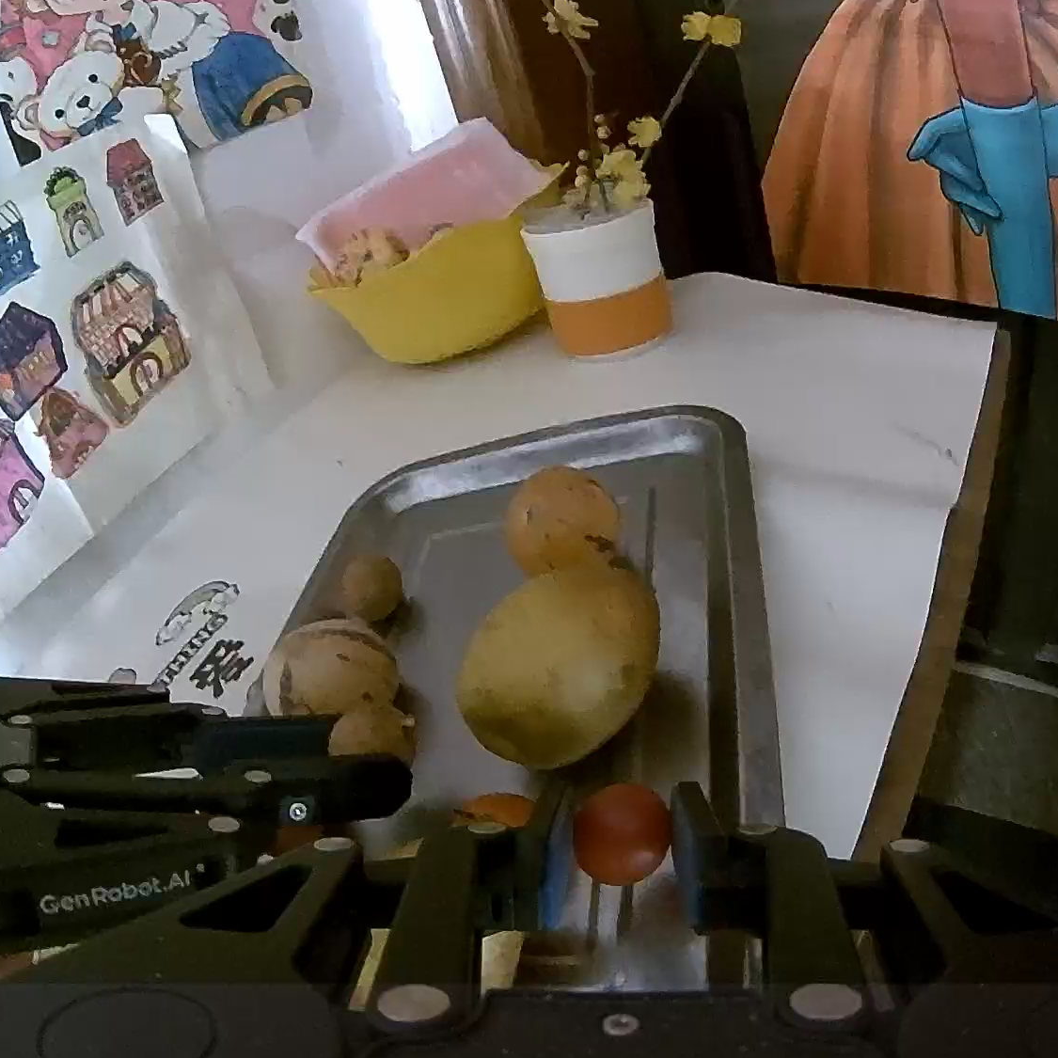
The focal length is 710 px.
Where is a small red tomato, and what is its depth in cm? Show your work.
Location: (621, 830)
Endpoints: (622, 783), (622, 887)
Span in the image = 887 - 783 = 104 px
Physical span ≈ 2.1 cm
Distance from the camera = focal length * physical span / span in the image = 710 * 2.1 / 104 = 14.3 cm
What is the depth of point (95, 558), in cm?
38.5
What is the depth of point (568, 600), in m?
0.19
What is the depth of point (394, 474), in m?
0.36
